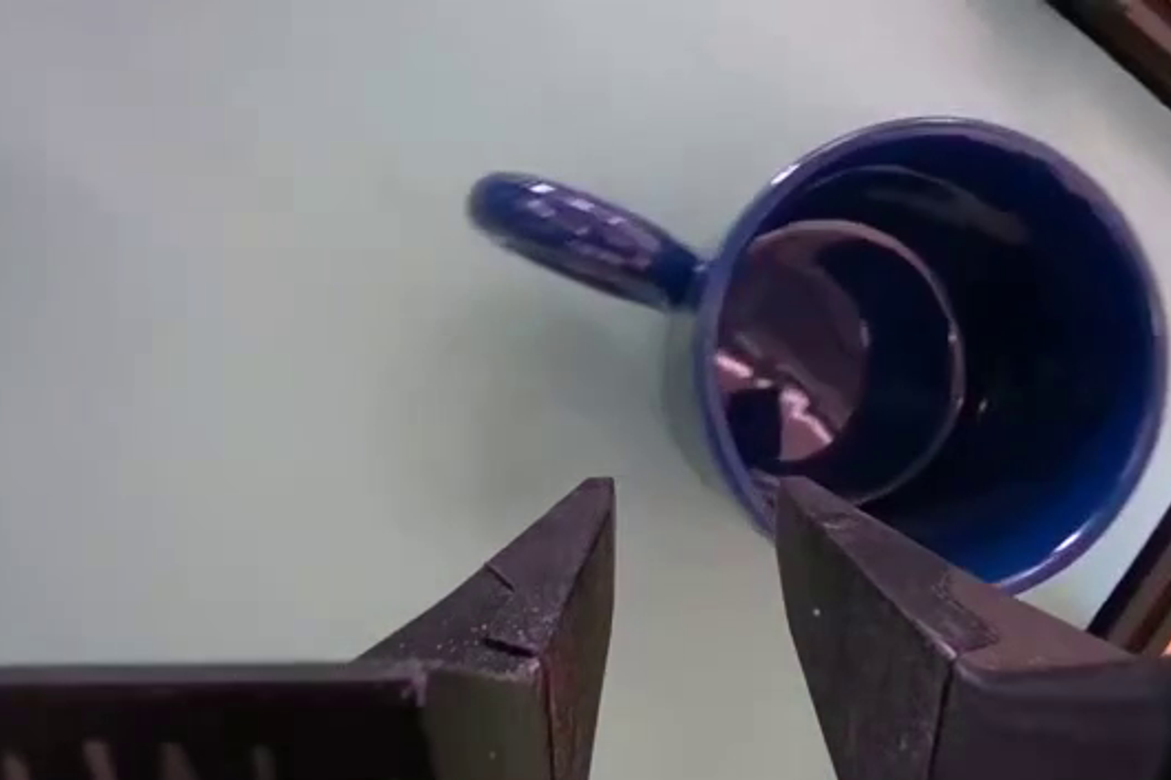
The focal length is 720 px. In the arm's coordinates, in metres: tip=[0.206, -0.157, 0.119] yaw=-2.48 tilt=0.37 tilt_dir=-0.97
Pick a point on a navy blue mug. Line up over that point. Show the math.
Navy blue mug: at (937, 332)
Spot straight below the gripper: (668, 461)
Gap right in the picture ≈ 0.077 m
Gap up in the picture ≈ 0.040 m
Picture right, in the arm's axes = (cos(yaw), sin(yaw)) = (cos(-2.48), sin(-2.48)) = (-0.789, -0.614)
Picture up, in the arm's axes = (-sin(yaw), cos(yaw)) = (0.614, -0.789)
Move = gap right × picture right + gap up × picture up = 0.077 × (-0.789, -0.614) + 0.040 × (0.614, -0.789) = (-0.036, -0.079) m
Goal = tip + move = (0.206, -0.157) + (-0.036, -0.079) = (0.170, -0.236) m
Length of the move = √((-0.036)² + (-0.079)²) = 0.087 m
Lined up before moving (within 0.02 m)? 0.087 ≥ 0.02, so no
